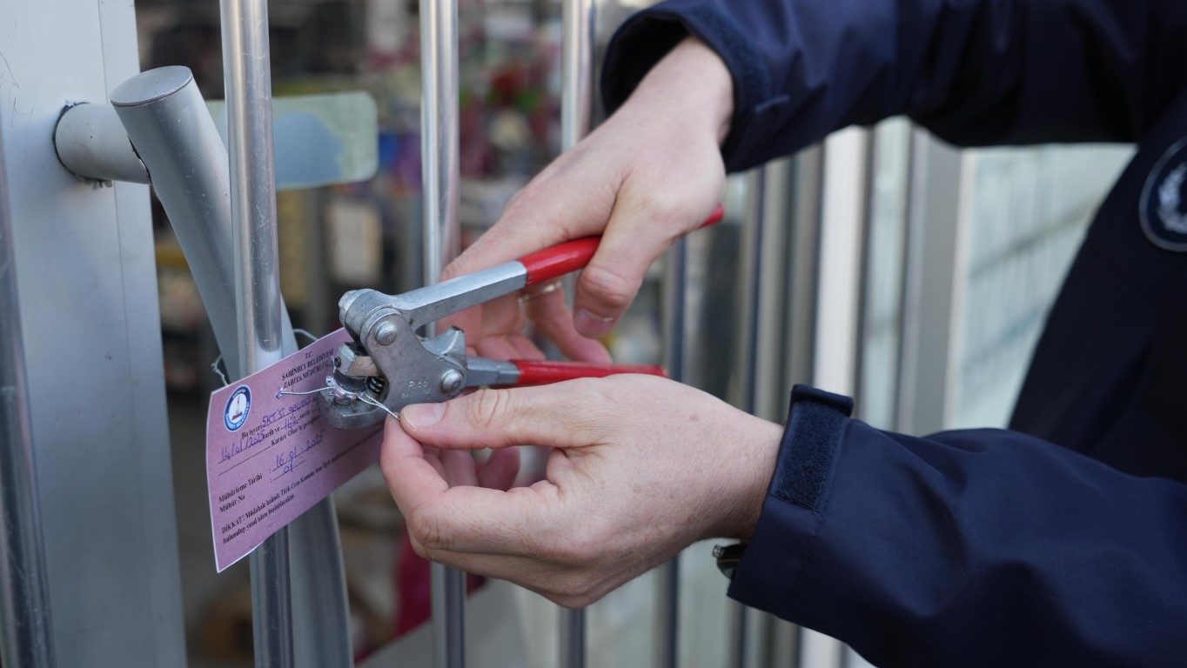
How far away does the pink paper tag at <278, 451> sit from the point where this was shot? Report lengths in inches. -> The pink paper tag at <278, 451> sits about 23.2in away.
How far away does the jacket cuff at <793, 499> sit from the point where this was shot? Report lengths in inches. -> The jacket cuff at <793, 499> sits about 24.6in away.
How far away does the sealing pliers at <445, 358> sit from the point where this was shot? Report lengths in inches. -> The sealing pliers at <445, 358> sits about 24.9in away.
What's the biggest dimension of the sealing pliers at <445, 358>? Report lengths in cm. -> Probably 18.0cm.
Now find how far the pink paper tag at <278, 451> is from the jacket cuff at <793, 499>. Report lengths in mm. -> About 219mm.
